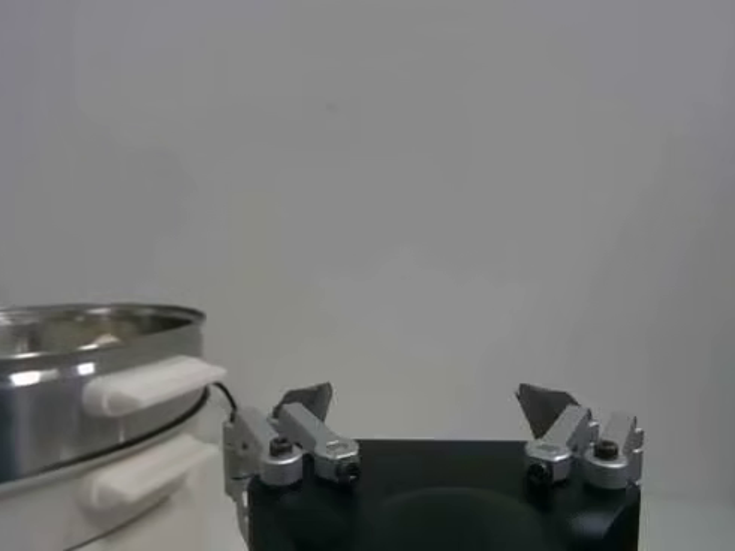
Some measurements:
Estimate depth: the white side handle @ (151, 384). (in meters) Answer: 0.328 meters or so.
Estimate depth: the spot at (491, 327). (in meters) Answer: 0.572 meters or so.
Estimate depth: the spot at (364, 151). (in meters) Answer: 0.616 meters or so.
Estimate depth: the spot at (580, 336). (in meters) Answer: 0.538 meters or so.
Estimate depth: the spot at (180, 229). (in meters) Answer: 0.725 meters or so.
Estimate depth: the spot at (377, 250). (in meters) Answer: 0.617 meters or so.
